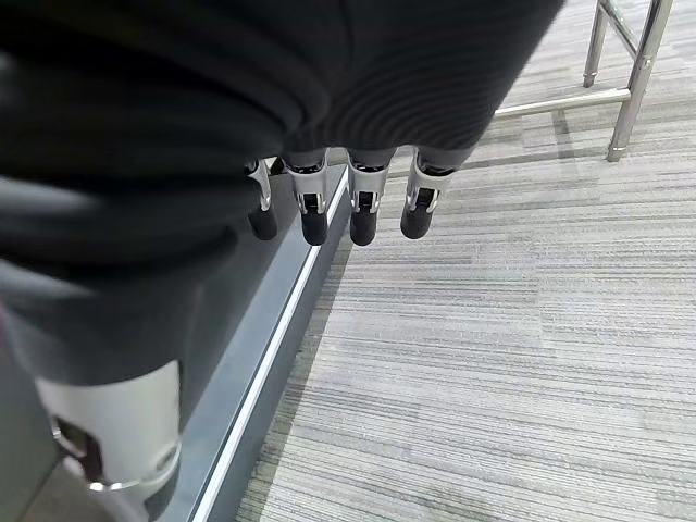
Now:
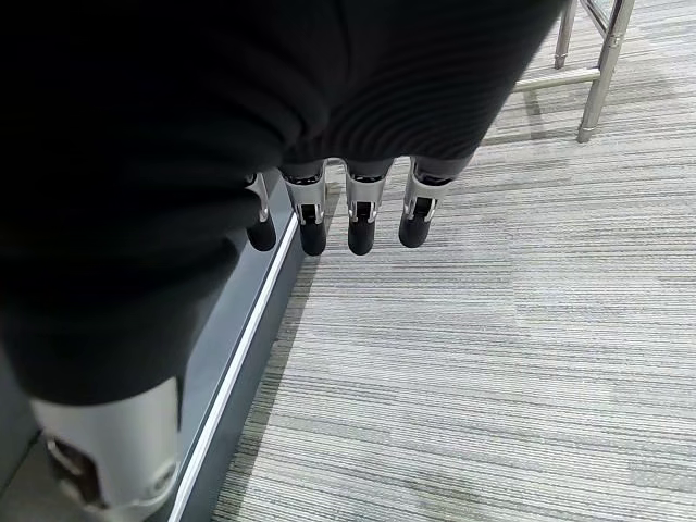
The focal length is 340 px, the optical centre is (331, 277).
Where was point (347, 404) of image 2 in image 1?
[368, 418]
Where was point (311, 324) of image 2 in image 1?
[334, 337]
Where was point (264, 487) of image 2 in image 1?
[285, 497]
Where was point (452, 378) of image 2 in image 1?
[475, 398]
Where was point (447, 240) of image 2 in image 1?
[471, 258]
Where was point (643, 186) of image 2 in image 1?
[676, 207]
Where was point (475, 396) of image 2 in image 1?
[498, 417]
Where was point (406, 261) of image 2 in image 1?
[429, 278]
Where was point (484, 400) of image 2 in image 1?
[507, 422]
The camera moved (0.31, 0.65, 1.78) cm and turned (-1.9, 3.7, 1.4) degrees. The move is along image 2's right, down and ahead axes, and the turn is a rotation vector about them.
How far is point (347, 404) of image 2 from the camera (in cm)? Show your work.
Match in image 1: (368, 418)
Lens distortion: small
Without the rotation = (368, 418) rotated by (1.9, -3.7, -1.4) degrees = (349, 404)
Parallax in x = 349 - 347 = 2 px, too small to triangulate
Depth by eye ≈ 58.7 cm
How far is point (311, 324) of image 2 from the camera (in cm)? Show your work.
Match in image 1: (334, 337)
Lens distortion: small
Without the rotation = (334, 337) rotated by (1.9, -3.7, -1.4) degrees = (313, 326)
Parallax in x = 313 - 311 = 2 px, too small to triangulate
Depth by eye ≈ 69.6 cm
